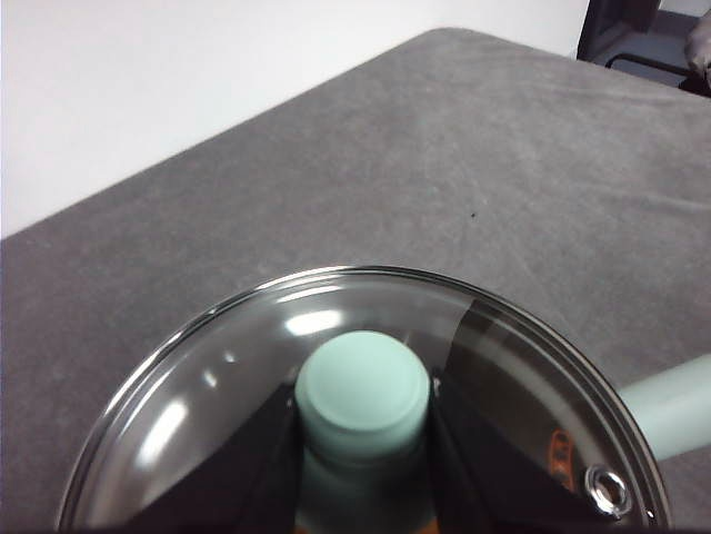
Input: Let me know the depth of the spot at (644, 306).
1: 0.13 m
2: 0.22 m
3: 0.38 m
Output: 3
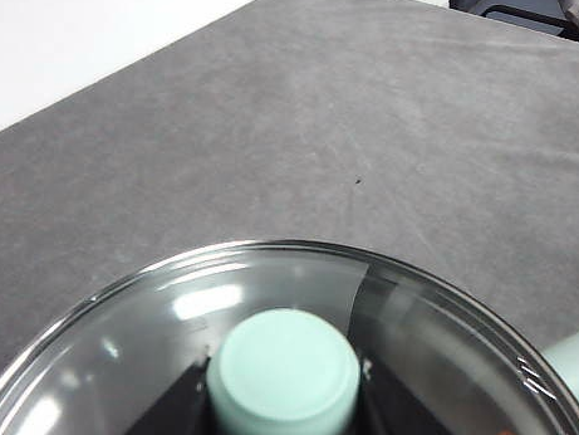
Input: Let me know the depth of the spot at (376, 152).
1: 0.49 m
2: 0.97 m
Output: 1
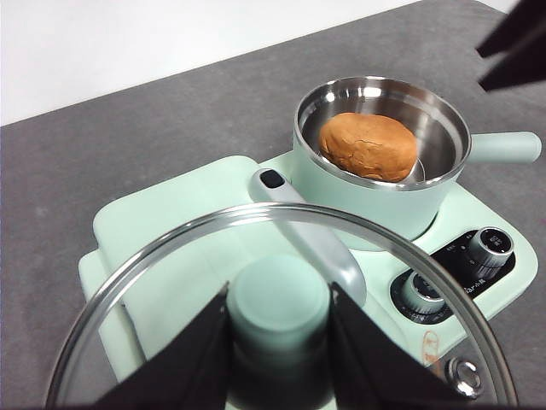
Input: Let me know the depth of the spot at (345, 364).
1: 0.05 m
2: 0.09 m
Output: 2
